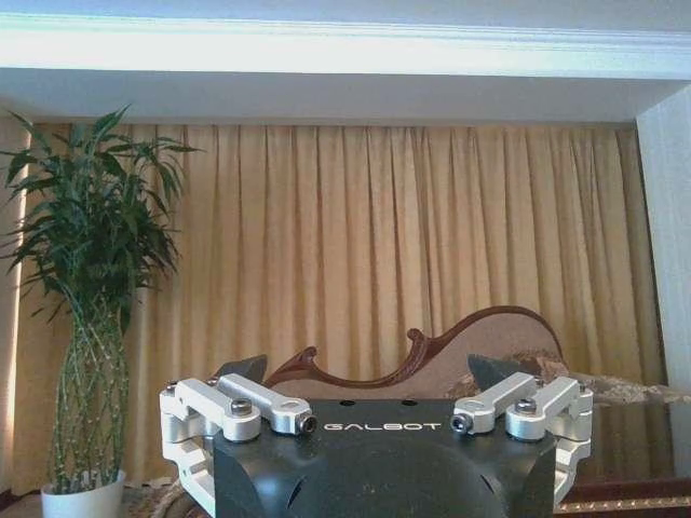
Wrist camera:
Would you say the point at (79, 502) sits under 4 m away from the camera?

Yes

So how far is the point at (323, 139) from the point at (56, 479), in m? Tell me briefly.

Close to 2.37 m.

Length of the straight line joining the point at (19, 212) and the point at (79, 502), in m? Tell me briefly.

Roughly 1.76 m in a straight line.

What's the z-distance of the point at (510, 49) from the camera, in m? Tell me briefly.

Somewhere near 2.19 m.

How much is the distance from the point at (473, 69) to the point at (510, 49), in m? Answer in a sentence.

They're about 0.23 m apart.

